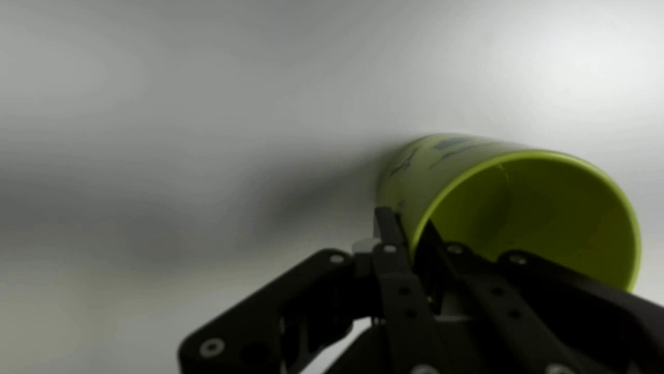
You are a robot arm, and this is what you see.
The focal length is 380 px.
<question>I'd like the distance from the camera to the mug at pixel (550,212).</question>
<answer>About 0.185 metres.</answer>
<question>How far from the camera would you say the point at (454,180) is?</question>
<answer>About 0.134 metres.</answer>
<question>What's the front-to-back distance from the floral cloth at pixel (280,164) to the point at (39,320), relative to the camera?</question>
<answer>No floral cloth in this image.</answer>
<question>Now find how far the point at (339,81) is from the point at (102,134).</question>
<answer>About 0.139 metres.</answer>
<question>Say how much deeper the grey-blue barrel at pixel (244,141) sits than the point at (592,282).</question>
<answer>Grey-blue barrel not found.</answer>
